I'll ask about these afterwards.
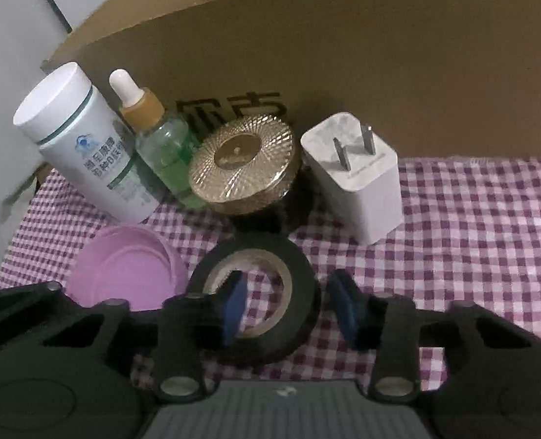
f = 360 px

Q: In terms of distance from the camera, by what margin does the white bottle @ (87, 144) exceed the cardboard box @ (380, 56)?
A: Approx. 4.6 centimetres
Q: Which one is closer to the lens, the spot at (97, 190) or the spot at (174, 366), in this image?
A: The spot at (174, 366)
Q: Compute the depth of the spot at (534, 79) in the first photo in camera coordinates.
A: Approx. 12.8 centimetres
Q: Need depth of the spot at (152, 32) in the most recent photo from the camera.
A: Approx. 16.2 centimetres
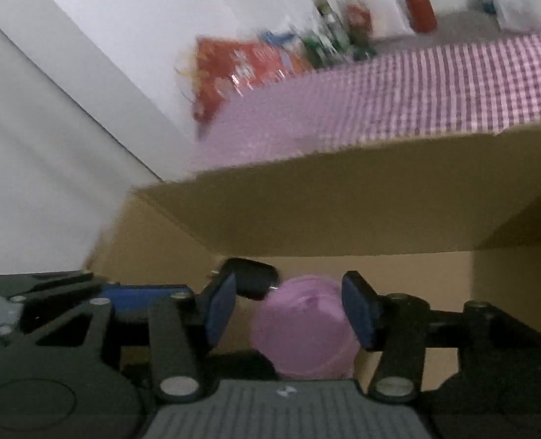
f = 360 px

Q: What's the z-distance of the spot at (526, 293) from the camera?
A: Approx. 19.1 centimetres
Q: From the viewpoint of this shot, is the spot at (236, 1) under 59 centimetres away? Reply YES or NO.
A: NO
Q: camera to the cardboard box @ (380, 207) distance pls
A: Approx. 21.5 centimetres
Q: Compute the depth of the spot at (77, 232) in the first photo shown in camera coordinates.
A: Approx. 26.8 centimetres
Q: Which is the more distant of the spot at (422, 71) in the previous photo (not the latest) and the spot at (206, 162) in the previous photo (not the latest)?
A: The spot at (206, 162) in the previous photo (not the latest)
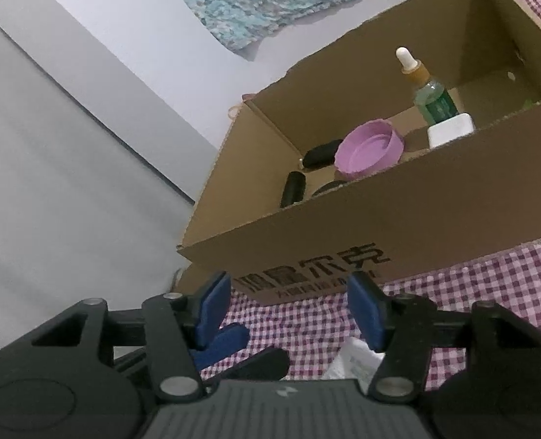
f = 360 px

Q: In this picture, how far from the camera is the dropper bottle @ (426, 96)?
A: Approx. 30.1 centimetres
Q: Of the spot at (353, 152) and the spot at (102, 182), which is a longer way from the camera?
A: The spot at (102, 182)
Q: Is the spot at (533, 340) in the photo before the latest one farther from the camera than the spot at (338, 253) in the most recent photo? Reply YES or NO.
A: NO
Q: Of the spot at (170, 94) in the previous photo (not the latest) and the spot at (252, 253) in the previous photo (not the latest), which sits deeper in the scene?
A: The spot at (170, 94) in the previous photo (not the latest)
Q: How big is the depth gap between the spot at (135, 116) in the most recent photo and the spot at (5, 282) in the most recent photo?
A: Approx. 24.0 centimetres
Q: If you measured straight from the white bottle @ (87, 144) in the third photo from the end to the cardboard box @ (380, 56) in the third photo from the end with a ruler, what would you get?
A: Approx. 16.8 centimetres
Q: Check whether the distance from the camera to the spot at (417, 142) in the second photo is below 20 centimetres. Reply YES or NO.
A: YES
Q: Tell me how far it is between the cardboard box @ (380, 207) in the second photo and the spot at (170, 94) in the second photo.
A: Approx. 107.2 centimetres
